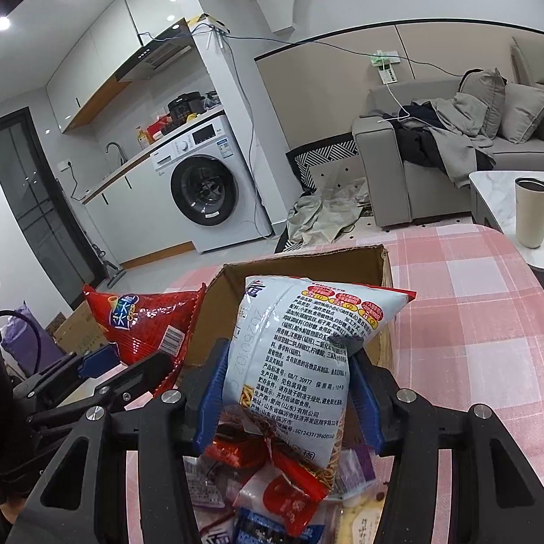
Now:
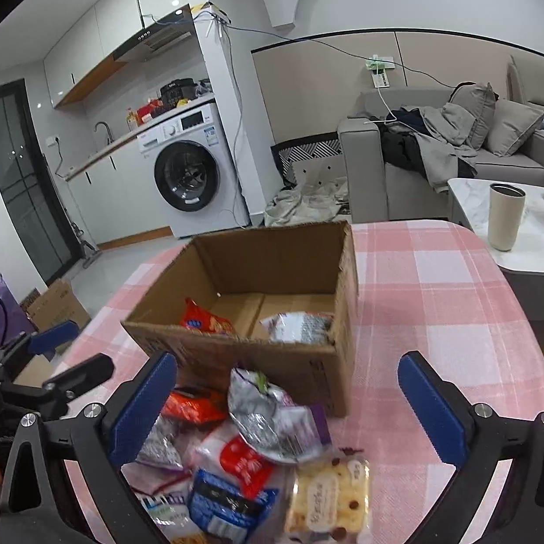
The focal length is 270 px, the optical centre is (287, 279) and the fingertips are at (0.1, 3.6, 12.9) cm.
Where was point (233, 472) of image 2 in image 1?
[277, 512]
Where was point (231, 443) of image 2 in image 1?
[274, 484]
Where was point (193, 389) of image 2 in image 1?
[232, 429]
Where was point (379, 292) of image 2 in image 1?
[416, 310]
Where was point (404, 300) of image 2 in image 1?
[441, 317]
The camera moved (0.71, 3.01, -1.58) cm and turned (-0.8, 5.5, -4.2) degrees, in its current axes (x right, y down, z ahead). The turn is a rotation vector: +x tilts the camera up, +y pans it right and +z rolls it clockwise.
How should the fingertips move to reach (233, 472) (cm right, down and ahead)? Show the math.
Match in image 1: (277, 512)
Lens distortion: too large to triangulate
Estimated depth ≈ 17.4 cm
Right of the camera ≈ -4.4 cm
Down from the camera ≈ 15.7 cm
From the fingertips = (right, down, depth) − fingertips = (-4.4, 15.7, 17.4) − (0.1, 3.6, 12.9) = (-4.5, 12.1, 4.5) cm
Would the fingertips close on that exact spot? no
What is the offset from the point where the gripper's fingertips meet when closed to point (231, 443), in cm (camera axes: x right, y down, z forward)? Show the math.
Match in image 1: (274, 484)
Lens distortion: too large to triangulate
Estimated depth ≈ 20.0 cm
Right of the camera ≈ -4.9 cm
Down from the camera ≈ 14.4 cm
From the fingertips = (right, down, depth) − fingertips = (-4.9, 14.4, 20.0) − (0.1, 3.6, 12.9) = (-5.0, 10.8, 7.1) cm
Would the fingertips close on that exact spot? no
